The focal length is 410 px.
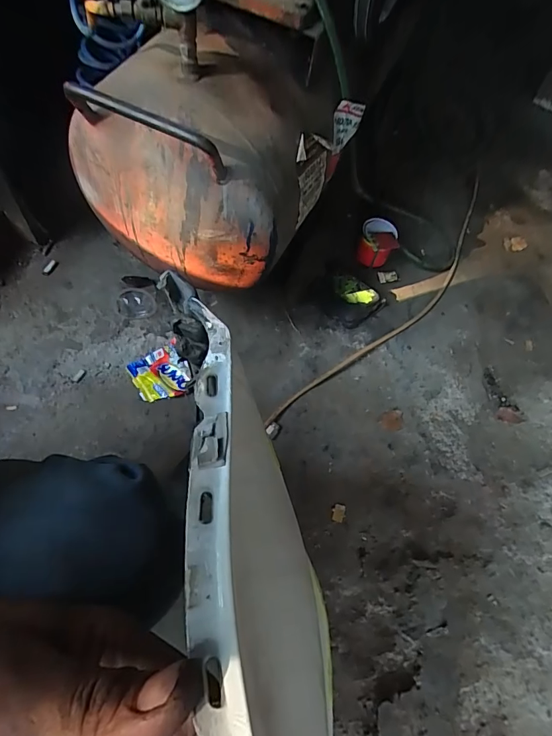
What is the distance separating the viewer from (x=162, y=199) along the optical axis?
1.520 feet

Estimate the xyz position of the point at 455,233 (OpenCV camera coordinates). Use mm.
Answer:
(412, -310, 948)

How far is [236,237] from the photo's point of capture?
487 millimetres

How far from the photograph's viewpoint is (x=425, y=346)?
77.9 centimetres

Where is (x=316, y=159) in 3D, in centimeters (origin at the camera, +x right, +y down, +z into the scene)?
(5.3, -26.9, 53.1)

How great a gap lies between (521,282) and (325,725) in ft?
2.93

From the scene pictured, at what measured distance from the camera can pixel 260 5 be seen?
43.3cm

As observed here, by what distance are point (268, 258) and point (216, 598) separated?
0.45 meters

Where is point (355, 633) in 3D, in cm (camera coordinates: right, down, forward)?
(11.0, 36.8, 57.1)

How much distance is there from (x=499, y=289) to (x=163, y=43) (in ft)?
2.50

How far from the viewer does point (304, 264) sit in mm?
775

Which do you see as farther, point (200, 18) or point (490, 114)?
point (490, 114)

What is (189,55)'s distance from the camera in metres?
0.42

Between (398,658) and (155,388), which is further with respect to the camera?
(155,388)

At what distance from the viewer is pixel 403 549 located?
0.61 metres

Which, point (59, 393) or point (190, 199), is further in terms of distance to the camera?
point (59, 393)

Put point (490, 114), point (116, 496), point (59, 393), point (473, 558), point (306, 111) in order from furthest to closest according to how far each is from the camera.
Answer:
point (490, 114) → point (59, 393) → point (473, 558) → point (306, 111) → point (116, 496)

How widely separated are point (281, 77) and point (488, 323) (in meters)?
0.62

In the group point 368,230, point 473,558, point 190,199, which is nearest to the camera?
point 190,199

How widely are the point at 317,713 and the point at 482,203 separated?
1071mm

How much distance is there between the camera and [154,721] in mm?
114

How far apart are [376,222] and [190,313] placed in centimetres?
68.9

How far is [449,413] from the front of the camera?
0.73 m
